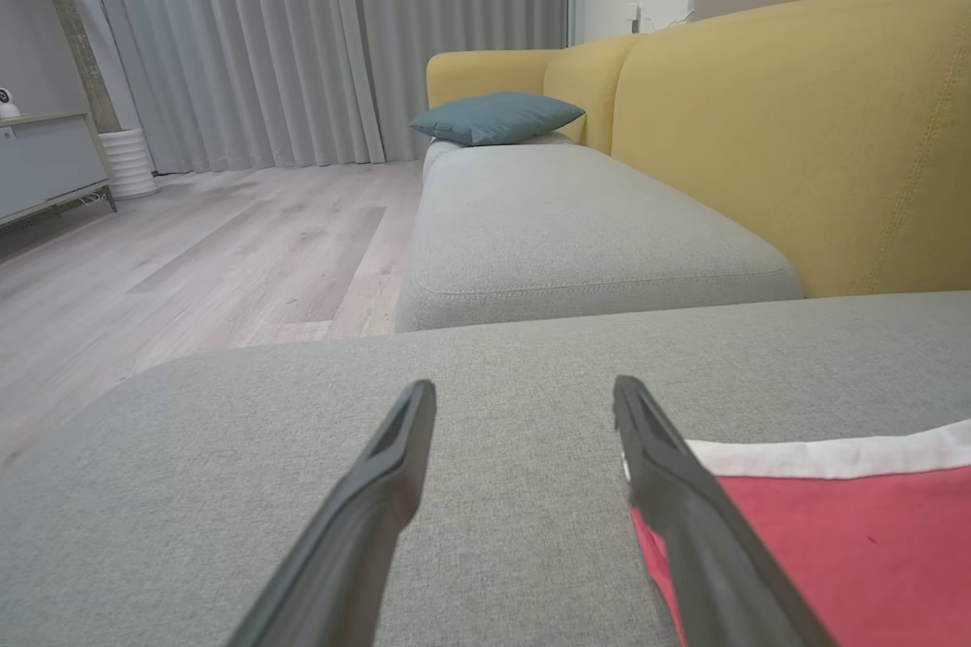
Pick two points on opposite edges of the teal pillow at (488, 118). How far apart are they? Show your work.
Physical span: about 66.2 cm
Endpoints: (409, 124), (584, 112)
Span in pixels = sqrt((584 - 409)^2 + (124 - 112)^2) = 175 px
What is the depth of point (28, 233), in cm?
205.3
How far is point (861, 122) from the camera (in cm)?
55.0
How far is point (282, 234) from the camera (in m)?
1.896
